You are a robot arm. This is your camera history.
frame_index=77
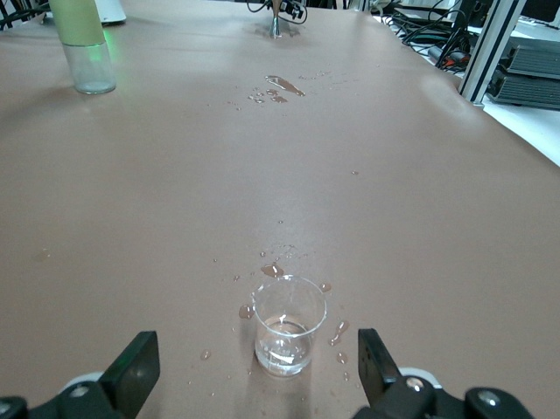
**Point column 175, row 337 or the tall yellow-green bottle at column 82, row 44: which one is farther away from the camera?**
The tall yellow-green bottle at column 82, row 44, it's more distant.

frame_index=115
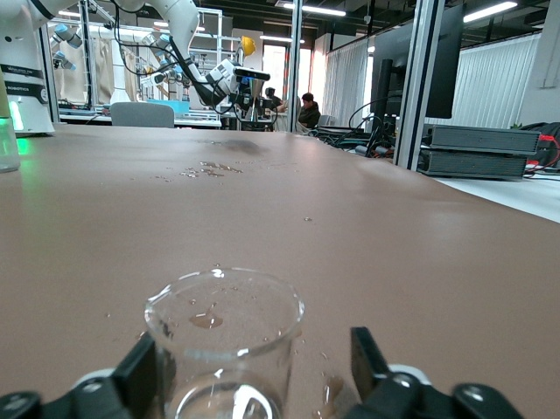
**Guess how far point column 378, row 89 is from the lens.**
Point column 378, row 89 sits about 126.4 centimetres away.

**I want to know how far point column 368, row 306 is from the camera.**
Maybe 22.7 centimetres.

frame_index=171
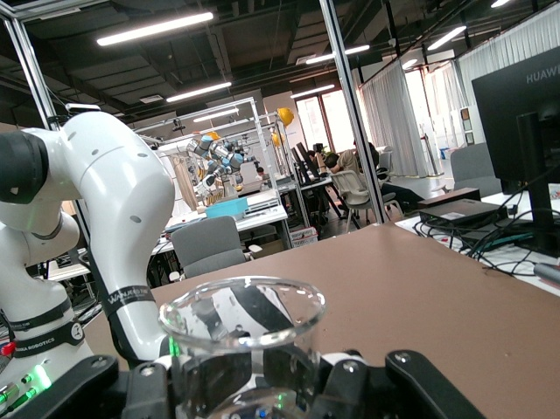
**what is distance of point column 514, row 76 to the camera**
Around 84.1 centimetres.

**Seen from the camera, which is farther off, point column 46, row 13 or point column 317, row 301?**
Point column 46, row 13 is further away.

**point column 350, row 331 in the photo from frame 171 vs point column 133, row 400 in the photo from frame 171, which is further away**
Point column 350, row 331 in the photo from frame 171 is the farther one.

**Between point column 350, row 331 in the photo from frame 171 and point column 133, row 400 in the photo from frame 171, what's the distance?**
They're about 63.3 centimetres apart.

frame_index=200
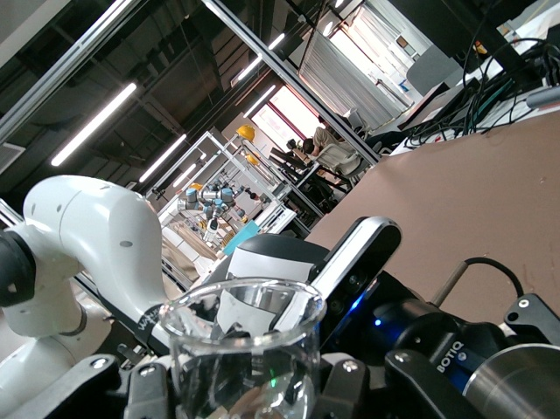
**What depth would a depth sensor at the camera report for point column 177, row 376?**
Maybe 10.1 centimetres.

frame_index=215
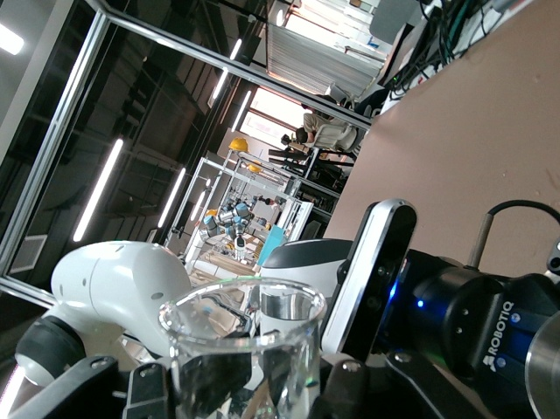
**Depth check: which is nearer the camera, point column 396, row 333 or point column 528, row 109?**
It's point column 396, row 333.

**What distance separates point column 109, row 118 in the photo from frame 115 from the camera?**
Maybe 263.8 centimetres.

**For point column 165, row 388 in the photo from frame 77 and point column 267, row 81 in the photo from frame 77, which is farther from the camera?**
point column 267, row 81 in the photo from frame 77

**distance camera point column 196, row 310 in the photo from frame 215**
Roughly 12.7 centimetres from the viewpoint.

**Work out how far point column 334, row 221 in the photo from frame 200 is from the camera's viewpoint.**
Close to 121.9 centimetres.

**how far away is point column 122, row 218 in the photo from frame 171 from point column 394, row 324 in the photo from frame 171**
It comes to 52.8 centimetres.

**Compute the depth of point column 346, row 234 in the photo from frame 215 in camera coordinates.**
Estimated at 103.1 centimetres.

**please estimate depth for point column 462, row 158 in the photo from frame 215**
It's roughly 54.2 centimetres from the lens.

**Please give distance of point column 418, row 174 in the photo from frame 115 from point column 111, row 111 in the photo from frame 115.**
245.3 centimetres

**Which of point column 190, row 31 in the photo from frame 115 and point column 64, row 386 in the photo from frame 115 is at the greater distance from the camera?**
My answer is point column 190, row 31 in the photo from frame 115.

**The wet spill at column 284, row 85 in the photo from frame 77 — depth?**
Estimated at 74.0 centimetres.

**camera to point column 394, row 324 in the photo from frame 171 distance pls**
Depth: 65.8 centimetres.

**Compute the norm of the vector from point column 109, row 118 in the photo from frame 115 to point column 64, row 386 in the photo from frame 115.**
It's about 290.1 centimetres.

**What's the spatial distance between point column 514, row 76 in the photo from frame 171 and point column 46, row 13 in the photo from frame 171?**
It's about 155.2 centimetres.

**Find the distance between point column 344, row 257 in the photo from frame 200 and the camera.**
Point column 344, row 257 in the photo from frame 200 sits about 17.8 centimetres away.

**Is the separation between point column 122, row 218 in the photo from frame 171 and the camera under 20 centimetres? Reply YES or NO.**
NO

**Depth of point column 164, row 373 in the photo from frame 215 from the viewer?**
Approximately 10.5 centimetres.

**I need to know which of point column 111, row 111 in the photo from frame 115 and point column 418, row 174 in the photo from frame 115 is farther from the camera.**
point column 111, row 111 in the photo from frame 115

